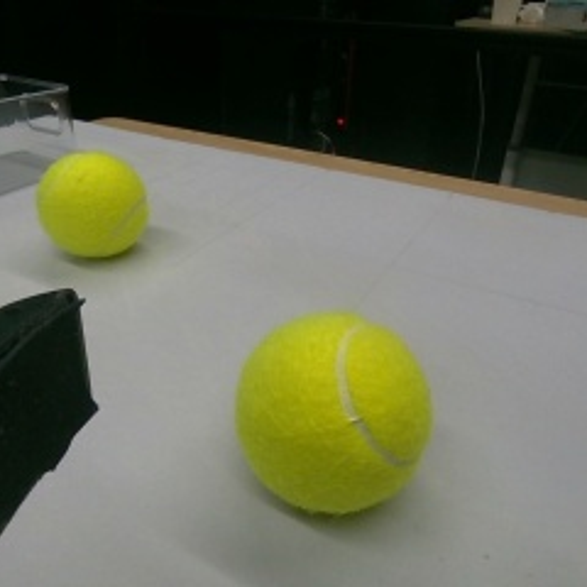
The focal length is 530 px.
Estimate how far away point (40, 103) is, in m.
0.434
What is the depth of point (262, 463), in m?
0.164
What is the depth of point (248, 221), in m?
0.396
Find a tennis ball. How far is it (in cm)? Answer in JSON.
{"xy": [333, 407], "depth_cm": 15.2}
